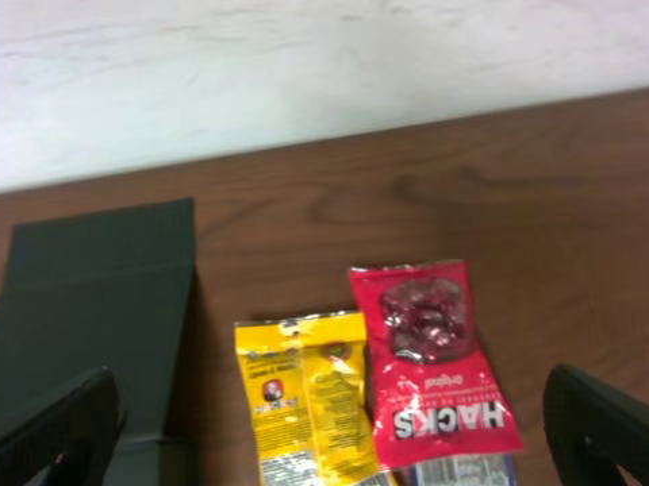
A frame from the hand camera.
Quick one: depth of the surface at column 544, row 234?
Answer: 43.5 cm.
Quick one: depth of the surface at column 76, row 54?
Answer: 39.4 cm.
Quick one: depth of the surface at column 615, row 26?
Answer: 44.8 cm.
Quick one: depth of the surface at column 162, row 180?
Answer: 48.9 cm.
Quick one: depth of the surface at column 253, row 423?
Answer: 35.5 cm.
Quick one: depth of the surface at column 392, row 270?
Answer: 40.7 cm.
